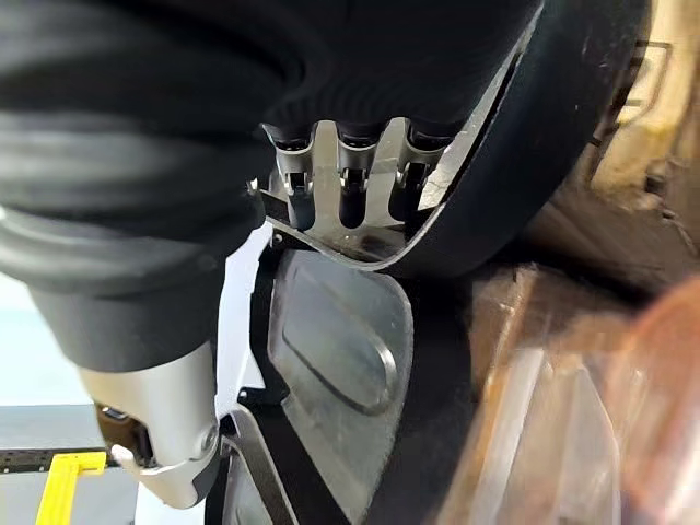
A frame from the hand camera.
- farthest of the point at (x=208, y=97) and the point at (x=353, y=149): point at (x=353, y=149)
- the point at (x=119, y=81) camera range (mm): 41
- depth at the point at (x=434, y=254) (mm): 119
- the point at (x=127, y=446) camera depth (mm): 82
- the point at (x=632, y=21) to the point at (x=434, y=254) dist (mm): 75
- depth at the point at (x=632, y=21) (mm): 79
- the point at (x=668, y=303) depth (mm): 129
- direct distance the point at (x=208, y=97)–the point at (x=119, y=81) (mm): 11
